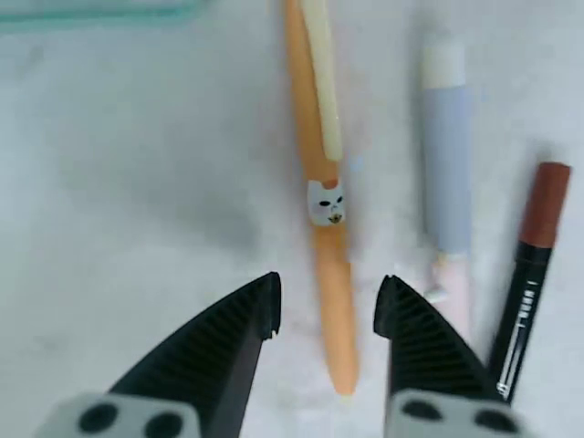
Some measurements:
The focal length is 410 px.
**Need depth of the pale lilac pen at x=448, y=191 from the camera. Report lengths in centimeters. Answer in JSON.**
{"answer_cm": 13.2}

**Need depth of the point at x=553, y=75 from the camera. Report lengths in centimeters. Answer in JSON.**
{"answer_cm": 12.8}

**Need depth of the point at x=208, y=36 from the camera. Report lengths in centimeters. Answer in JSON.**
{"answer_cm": 11.4}

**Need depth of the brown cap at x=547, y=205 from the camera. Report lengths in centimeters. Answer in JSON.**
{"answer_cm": 12.9}

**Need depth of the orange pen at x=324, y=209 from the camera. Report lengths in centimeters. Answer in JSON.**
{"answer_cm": 12.9}

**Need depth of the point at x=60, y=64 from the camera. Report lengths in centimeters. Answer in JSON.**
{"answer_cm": 11.2}

